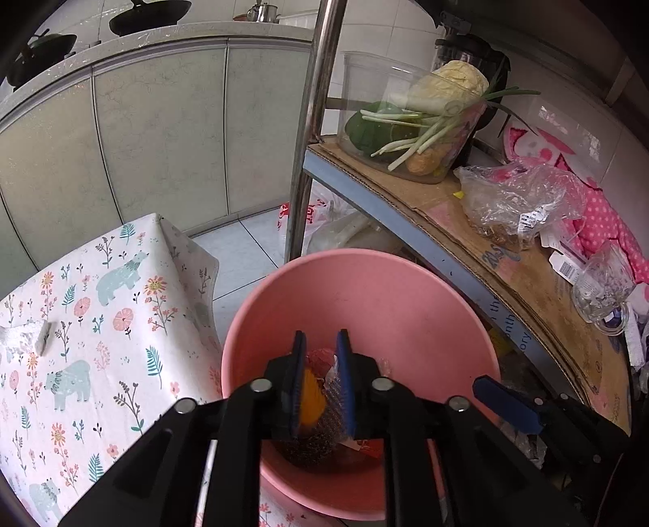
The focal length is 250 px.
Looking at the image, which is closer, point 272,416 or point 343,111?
point 272,416

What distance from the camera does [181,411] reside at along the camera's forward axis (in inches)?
2.46

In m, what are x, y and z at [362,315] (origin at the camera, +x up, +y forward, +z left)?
(-0.048, 0.292, -0.047)

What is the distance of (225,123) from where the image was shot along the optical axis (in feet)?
2.10

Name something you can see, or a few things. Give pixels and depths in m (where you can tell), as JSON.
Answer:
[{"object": "pink bin", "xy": [364, 259], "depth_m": 0.239}, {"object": "vegetable container", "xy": [406, 121], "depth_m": 0.262}, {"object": "plastic bag", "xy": [515, 198], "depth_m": 0.194}, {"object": "glass mug", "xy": [599, 292]}, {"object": "floral cloth", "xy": [101, 324]}, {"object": "cardboard-covered shelf", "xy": [507, 263], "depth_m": 0.223}]

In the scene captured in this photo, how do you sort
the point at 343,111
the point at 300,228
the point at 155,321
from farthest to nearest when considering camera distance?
the point at 300,228 → the point at 343,111 → the point at 155,321

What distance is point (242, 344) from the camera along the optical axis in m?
0.16

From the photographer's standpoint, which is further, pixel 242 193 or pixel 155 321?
pixel 242 193

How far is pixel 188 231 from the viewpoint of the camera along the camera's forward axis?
834mm

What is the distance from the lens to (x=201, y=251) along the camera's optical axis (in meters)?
0.32

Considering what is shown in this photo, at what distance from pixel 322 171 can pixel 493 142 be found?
0.41m

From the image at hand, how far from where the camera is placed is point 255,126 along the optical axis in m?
0.72

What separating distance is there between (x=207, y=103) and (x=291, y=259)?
1.784ft

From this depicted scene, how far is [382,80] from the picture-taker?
0.24m

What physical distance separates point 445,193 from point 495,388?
27.9 centimetres

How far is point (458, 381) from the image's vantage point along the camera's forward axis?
0.688 feet

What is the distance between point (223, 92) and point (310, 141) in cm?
47.6

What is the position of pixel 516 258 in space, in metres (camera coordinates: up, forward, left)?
(0.020, 0.232, -0.231)
